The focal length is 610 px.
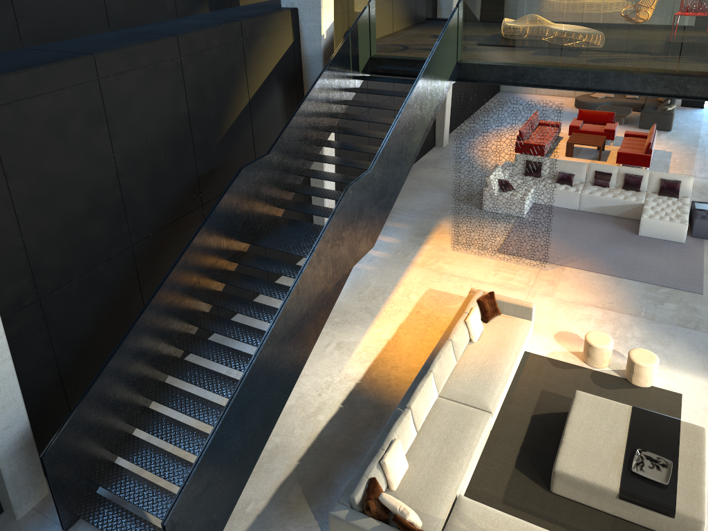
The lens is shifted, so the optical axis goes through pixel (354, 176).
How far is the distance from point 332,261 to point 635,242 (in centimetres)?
753

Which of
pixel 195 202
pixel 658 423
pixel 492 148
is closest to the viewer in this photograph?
pixel 658 423

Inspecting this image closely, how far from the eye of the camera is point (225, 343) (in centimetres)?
980

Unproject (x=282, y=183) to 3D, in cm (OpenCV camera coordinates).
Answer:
(-113, 11, 959)

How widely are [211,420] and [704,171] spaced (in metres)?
13.9

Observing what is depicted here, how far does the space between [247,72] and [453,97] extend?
10.4 meters

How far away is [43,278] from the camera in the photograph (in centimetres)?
705

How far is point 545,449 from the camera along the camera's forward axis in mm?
7575

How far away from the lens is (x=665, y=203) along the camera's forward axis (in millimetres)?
12938

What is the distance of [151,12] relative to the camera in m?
9.57

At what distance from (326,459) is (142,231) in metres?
3.85

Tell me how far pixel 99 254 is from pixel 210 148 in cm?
236

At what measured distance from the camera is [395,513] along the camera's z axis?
6076 mm

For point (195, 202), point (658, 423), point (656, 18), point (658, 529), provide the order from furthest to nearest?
point (656, 18) → point (195, 202) → point (658, 423) → point (658, 529)

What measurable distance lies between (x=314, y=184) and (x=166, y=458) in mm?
6035

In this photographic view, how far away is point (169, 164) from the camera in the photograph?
28.2ft

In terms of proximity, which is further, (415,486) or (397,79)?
(397,79)

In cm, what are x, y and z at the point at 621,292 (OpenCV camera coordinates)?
(471, 203, 1070)

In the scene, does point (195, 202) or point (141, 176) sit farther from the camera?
point (195, 202)

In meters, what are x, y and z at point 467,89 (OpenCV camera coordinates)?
(3.74, -2.89, 20.05)

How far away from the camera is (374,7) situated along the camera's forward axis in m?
11.5

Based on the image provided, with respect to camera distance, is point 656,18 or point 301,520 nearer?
point 301,520

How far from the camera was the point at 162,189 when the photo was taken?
853cm
